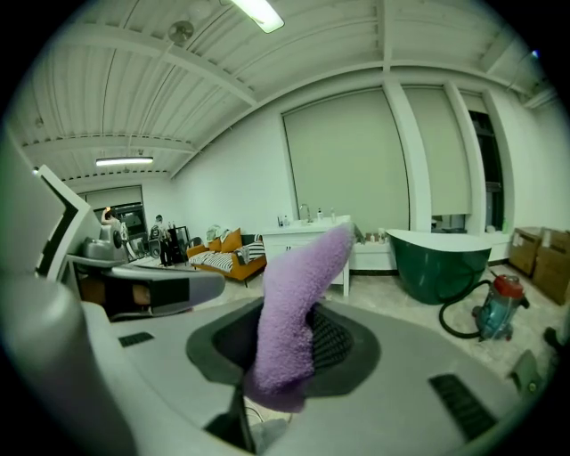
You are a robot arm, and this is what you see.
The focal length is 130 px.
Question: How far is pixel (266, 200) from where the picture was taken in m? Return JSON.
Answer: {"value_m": 1.99}

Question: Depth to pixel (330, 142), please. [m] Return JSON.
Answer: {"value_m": 1.57}

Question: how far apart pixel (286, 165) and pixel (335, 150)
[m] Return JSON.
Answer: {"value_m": 0.70}

